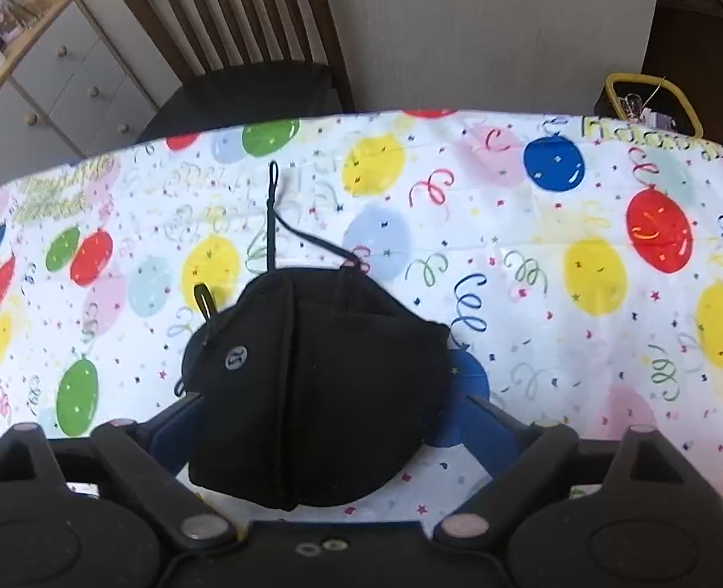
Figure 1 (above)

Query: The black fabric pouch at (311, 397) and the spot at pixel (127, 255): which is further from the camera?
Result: spot at pixel (127, 255)
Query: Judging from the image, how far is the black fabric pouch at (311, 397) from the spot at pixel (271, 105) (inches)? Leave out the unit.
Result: 29.6
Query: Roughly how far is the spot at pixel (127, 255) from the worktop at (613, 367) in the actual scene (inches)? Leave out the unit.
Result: 11.9
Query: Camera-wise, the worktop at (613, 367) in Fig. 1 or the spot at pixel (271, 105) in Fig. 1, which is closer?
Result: worktop at (613, 367) in Fig. 1
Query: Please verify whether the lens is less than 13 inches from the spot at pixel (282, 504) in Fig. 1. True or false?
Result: true
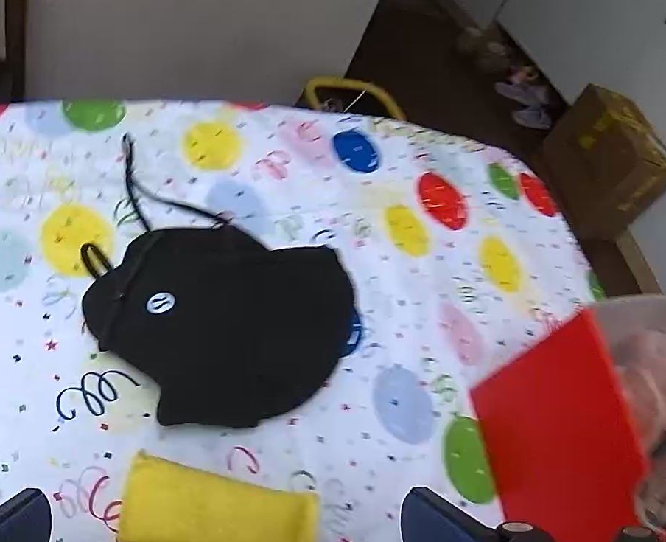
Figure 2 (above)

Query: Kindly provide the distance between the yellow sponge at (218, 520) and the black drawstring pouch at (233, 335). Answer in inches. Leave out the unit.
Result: 3.5
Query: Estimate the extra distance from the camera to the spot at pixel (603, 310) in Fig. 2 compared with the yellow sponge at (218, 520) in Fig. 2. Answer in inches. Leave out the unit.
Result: 1.7
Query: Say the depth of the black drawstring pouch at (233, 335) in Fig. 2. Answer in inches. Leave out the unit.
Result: 10.3
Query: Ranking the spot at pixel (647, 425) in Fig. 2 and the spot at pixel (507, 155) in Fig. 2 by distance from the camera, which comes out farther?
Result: spot at pixel (507, 155) in Fig. 2
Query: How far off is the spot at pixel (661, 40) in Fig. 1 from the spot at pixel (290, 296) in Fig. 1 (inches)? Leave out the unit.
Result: 77.6
